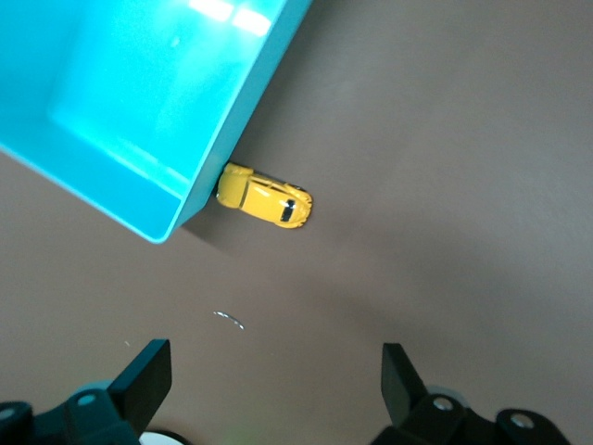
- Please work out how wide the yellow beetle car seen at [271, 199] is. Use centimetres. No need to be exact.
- 5 centimetres
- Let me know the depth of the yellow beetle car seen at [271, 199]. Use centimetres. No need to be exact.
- 39 centimetres
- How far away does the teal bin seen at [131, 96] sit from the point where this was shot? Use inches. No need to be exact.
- 16 inches
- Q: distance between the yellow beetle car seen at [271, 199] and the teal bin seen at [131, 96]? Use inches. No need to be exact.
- 8 inches
